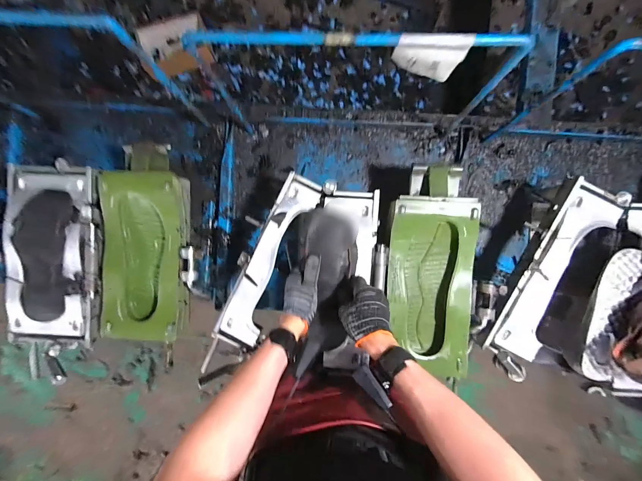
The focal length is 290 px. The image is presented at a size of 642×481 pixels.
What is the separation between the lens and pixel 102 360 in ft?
4.984

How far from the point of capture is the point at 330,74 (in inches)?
58.36

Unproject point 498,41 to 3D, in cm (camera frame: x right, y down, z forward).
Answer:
(24.5, -27.6, 39.9)

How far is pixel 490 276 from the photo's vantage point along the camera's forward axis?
0.739 meters

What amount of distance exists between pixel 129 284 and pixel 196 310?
1.079 metres

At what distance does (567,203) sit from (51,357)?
3.870ft

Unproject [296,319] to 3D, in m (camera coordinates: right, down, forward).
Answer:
(-0.046, 0.150, 0.543)

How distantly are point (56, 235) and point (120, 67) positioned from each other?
1.338 meters

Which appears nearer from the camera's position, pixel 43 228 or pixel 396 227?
pixel 396 227

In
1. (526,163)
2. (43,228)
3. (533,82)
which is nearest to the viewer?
(43,228)

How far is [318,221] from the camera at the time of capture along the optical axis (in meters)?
0.588

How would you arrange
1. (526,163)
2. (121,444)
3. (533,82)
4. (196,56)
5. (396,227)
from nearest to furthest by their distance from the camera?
(396,227) → (526,163) → (533,82) → (196,56) → (121,444)

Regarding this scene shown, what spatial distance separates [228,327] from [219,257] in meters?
0.212

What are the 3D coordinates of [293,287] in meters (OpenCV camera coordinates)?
(-0.054, 0.092, 0.569)

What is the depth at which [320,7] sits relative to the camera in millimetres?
1518

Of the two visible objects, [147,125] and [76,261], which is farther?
[147,125]

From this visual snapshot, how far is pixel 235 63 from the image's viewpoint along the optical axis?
1503 millimetres

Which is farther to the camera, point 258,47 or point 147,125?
point 258,47

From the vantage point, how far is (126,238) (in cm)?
66.3

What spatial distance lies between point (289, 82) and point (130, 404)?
194.0cm

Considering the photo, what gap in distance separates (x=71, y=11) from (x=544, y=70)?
230.0 cm

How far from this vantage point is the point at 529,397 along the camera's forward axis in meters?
1.531

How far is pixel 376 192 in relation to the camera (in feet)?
1.949
